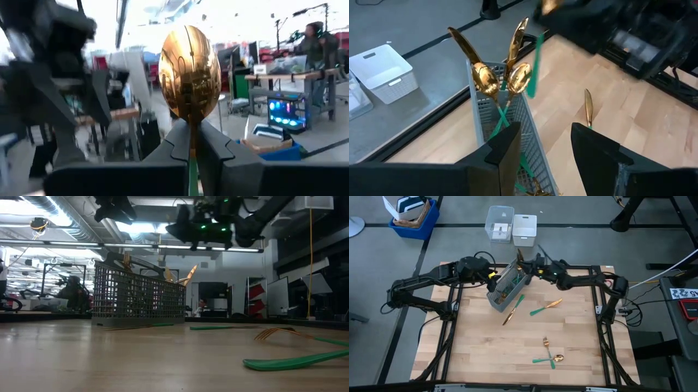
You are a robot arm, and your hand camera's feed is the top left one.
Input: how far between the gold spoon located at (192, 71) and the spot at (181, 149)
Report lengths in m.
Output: The distance is about 0.04 meters.
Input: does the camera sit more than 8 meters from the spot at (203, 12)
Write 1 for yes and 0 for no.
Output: 0
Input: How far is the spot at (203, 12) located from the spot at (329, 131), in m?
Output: Just about 3.63 meters.
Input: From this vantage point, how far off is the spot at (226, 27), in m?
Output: I'd say 4.29 meters.
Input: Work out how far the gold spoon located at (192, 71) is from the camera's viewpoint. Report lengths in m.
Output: 0.09 meters, roughly.
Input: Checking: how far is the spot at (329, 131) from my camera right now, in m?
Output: The depth is 2.49 meters.
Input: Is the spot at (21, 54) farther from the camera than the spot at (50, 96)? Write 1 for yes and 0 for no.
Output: 1
